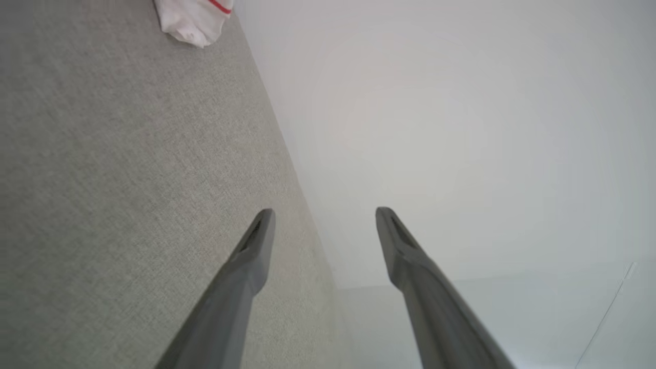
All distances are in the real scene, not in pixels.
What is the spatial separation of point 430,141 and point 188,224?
51.4 centimetres

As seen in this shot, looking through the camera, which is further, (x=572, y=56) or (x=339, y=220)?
(x=339, y=220)

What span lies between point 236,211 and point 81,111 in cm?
13.4

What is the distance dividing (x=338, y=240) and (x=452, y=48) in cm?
56.0

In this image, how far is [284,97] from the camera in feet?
1.85

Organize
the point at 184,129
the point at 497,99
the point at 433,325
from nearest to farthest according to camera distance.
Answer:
the point at 433,325
the point at 184,129
the point at 497,99

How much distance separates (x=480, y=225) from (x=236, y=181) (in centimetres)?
62.1

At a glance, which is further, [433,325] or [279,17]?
[279,17]

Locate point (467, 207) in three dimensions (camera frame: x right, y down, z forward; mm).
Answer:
(342, 73, 616)

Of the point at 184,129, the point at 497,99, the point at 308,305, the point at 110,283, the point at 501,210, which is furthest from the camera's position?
the point at 501,210

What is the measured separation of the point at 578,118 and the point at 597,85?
0.06 meters

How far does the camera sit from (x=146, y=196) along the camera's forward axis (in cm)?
15.6

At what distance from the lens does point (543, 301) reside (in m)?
0.70

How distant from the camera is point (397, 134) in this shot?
564 mm

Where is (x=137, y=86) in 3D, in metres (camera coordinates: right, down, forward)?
(-0.125, -0.060, 0.163)

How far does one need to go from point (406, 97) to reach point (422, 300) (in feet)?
1.68

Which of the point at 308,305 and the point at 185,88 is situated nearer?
the point at 185,88

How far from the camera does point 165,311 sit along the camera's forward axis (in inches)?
6.10

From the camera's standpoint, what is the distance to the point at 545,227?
1.942ft

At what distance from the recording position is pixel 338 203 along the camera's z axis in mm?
692

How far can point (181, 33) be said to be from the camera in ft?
0.64

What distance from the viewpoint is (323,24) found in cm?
48.2

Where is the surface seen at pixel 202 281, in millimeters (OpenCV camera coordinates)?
(-91, 76, 184)
